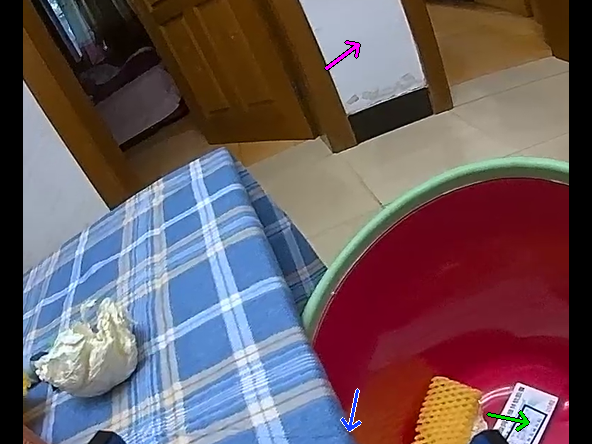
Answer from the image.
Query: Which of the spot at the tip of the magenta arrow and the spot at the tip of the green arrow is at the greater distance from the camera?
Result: the spot at the tip of the magenta arrow
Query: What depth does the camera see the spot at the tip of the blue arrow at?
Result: The camera is 0.5 feet from the spot at the tip of the blue arrow.
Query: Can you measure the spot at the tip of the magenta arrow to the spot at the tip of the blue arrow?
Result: ~5.1 feet
